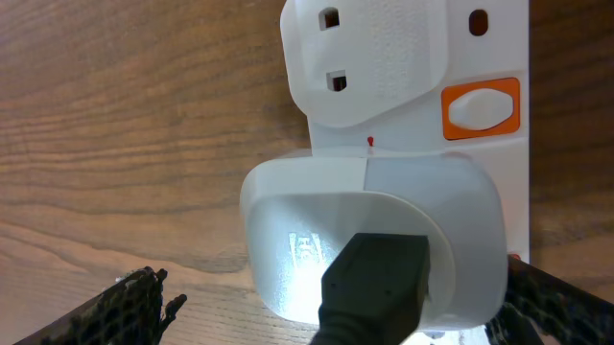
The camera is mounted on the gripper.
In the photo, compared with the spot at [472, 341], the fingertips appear higher.
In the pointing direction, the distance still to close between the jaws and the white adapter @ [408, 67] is 2.0 centimeters.
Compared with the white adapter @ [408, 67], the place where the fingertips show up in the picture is lower.
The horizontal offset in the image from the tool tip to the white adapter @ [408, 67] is 2.9 centimeters right.
